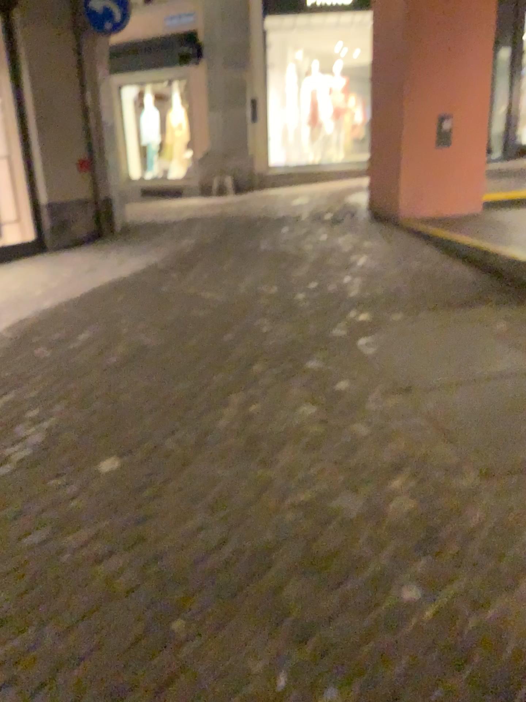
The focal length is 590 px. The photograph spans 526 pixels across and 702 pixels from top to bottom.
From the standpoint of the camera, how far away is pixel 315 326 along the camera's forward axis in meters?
3.75

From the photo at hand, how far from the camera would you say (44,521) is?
6.97ft

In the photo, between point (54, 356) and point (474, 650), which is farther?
point (54, 356)

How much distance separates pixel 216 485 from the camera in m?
2.24

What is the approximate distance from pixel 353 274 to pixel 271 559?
323 centimetres

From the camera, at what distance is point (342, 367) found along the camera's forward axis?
3.14 metres

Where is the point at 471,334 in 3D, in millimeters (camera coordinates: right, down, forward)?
(1192, -50, 3359)

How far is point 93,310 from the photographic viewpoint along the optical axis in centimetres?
464

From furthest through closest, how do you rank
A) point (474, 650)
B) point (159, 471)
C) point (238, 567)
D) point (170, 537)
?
1. point (159, 471)
2. point (170, 537)
3. point (238, 567)
4. point (474, 650)

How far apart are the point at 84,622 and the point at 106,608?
68 millimetres

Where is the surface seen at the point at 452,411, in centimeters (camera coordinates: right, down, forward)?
(83, 30, 259)

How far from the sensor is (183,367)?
3357 mm

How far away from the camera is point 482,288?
4.12 meters

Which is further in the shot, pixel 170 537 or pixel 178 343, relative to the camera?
pixel 178 343

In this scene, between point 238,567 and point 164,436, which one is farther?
point 164,436

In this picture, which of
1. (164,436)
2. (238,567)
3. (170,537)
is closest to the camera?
(238,567)

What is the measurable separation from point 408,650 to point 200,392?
178 cm

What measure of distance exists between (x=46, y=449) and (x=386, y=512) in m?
1.53

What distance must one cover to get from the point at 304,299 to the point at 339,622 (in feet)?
9.59

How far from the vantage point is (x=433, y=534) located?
187 centimetres

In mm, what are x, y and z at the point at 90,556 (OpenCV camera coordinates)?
(-555, 690, 1911)

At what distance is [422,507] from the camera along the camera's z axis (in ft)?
6.57

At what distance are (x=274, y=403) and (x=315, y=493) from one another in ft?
2.52
